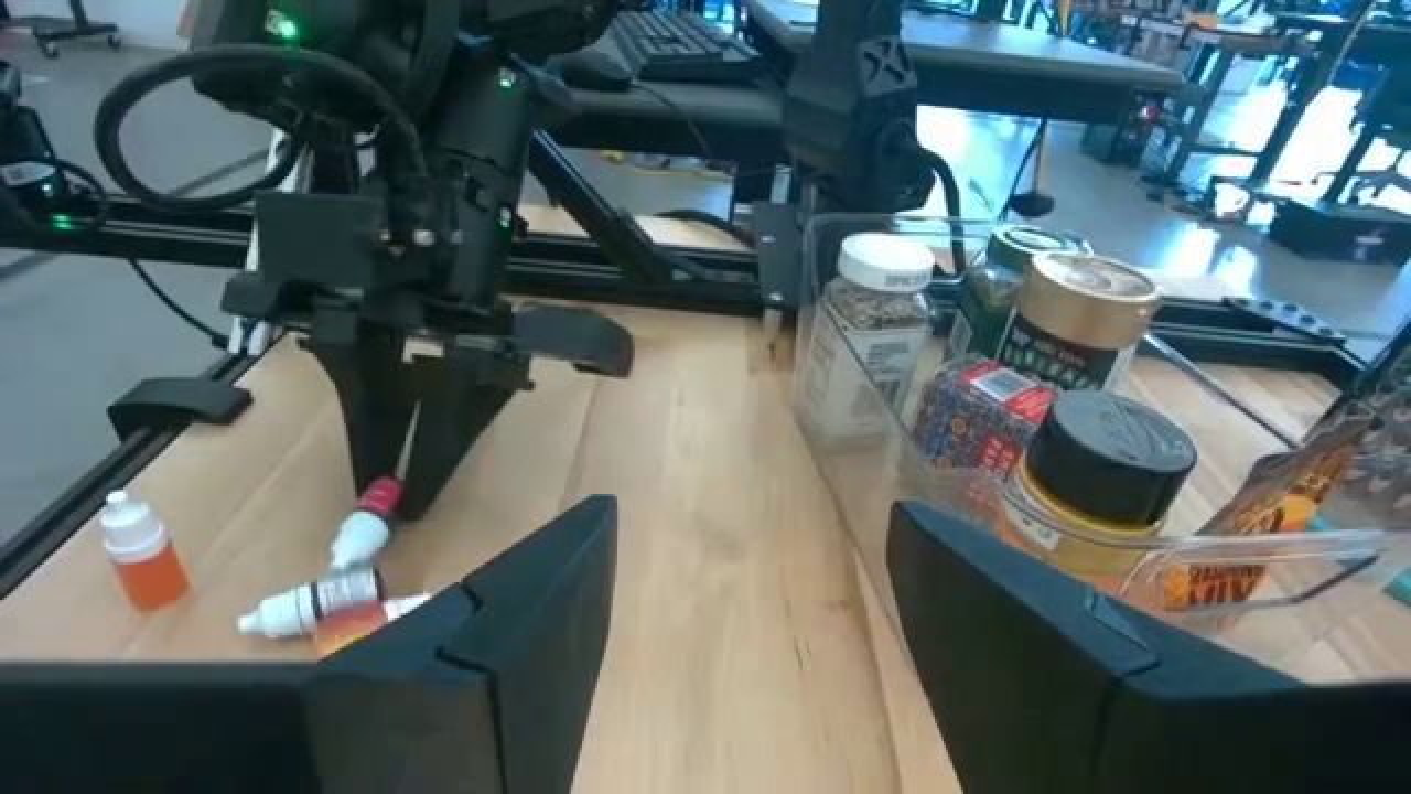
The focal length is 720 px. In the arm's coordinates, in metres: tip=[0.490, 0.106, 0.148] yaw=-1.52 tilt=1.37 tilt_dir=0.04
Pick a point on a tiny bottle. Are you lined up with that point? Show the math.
Tiny bottle: at (139, 548)
Going straight down, the gripper lands: below the picture
Gap right in the picture ≈ -0.205 m
Gap up in the picture ≈ 0.106 m
Picture right, in the arm's axes = (cos(yaw), sin(yaw)) = (cos(-1.52), sin(-1.52)) = (0.051, -0.999)
Picture up, in the arm's axes = (-sin(yaw), cos(yaw)) = (0.999, 0.051)
Move = gap right * picture right + gap up * picture up = -0.205 * (0.051, -0.999) + 0.106 * (0.999, 0.051) = (0.095, 0.210) m
Target = tip + move = (0.490, 0.106) + (0.095, 0.210) = (0.585, 0.316) m
Distance to move = sqrt(0.095^2 + 0.210^2) = 0.230 m
Lined up (within 0.02 m)? 0.230 >= 0.02, so no
